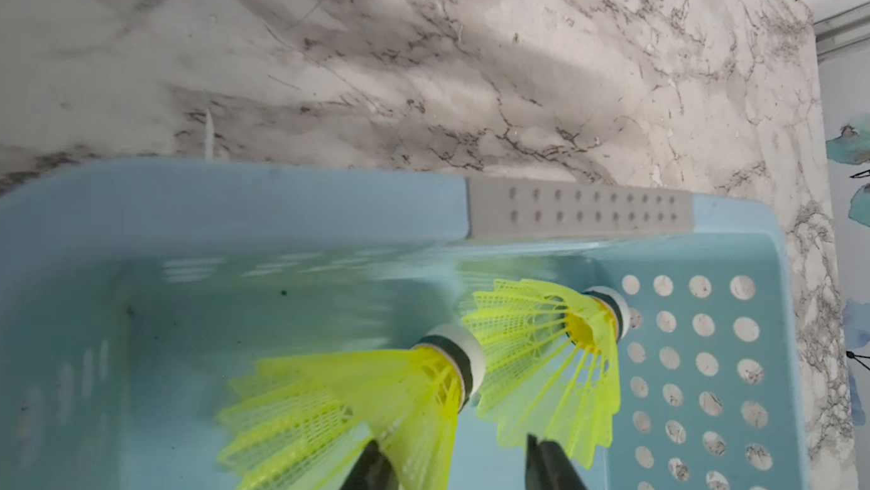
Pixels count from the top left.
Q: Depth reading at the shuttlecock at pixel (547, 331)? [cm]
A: 17.9 centimetres
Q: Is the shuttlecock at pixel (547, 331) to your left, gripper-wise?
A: no
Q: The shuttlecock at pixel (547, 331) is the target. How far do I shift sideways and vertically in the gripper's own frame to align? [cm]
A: 3.8 centimetres right; 3.3 centimetres down
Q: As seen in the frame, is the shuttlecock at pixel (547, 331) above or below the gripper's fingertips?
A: above
